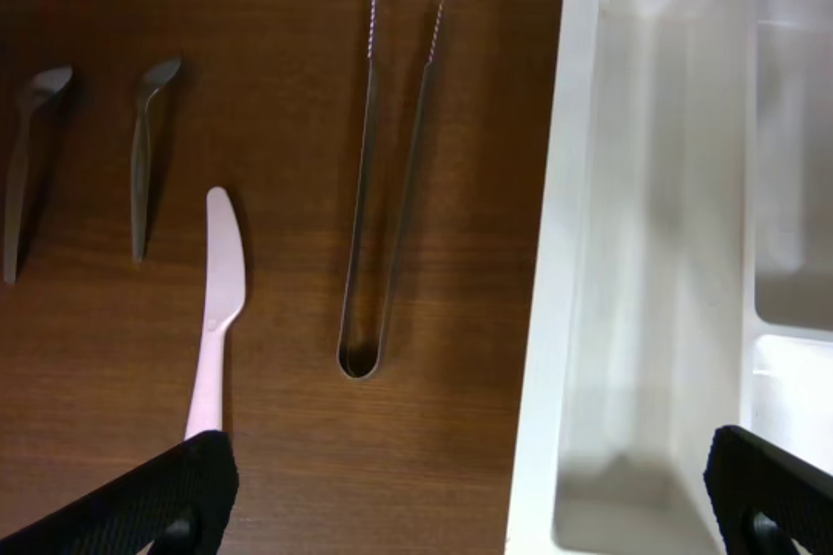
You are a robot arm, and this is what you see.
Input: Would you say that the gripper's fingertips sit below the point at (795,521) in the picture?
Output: no
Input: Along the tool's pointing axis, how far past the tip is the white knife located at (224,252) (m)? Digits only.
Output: 0.184
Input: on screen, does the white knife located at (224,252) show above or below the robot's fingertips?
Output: above
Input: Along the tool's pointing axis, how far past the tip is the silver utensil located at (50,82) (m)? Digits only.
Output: 0.250
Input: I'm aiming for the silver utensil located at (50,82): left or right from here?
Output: left
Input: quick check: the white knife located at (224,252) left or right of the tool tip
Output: left
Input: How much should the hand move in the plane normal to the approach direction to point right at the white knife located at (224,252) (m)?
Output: 0.139 left, then 0.036 down
